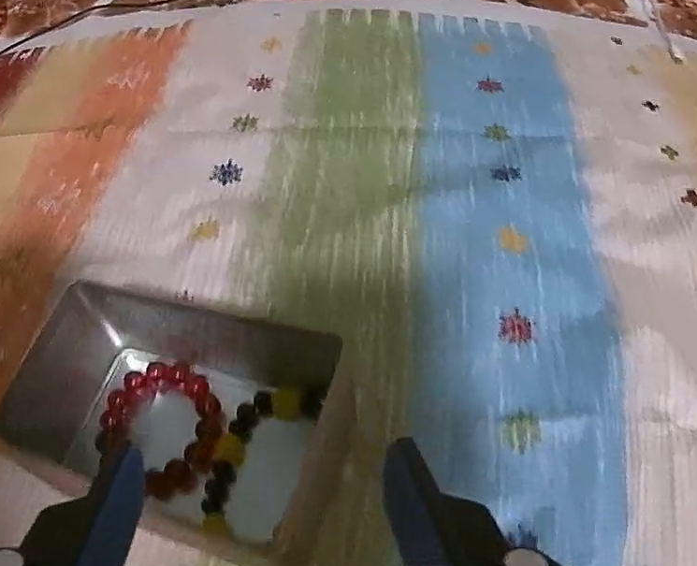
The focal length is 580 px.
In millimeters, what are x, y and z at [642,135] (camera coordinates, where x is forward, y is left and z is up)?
(404, -236, 118)

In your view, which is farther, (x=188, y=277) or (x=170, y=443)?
(x=188, y=277)

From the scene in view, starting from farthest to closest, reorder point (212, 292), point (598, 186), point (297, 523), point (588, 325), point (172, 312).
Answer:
point (598, 186) → point (212, 292) → point (588, 325) → point (172, 312) → point (297, 523)

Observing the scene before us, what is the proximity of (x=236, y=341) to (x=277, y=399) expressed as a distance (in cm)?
4.3

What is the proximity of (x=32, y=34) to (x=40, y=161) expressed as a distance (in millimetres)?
287

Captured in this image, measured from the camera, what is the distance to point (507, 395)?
0.28 metres

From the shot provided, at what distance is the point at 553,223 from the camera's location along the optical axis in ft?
1.15

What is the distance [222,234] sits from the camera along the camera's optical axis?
360mm

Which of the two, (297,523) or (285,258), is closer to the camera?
(297,523)

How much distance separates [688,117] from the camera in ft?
1.38

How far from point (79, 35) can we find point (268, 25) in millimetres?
229

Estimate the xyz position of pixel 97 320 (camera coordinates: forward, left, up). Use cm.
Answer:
(27.9, 13.0, -1.9)

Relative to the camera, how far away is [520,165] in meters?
0.39

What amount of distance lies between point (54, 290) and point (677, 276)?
0.40 meters

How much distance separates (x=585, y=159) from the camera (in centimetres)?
38.8

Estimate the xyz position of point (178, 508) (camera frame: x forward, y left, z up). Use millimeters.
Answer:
(257, 81, -111)

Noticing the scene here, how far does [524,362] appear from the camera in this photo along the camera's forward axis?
0.29 metres

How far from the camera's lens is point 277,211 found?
1.216 ft

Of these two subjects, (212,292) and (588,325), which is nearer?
(588,325)

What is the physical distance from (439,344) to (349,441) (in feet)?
0.24

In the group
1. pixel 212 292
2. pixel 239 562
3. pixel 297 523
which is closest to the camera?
pixel 297 523

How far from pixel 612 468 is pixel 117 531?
0.24m

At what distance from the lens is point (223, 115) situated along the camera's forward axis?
17.25 inches
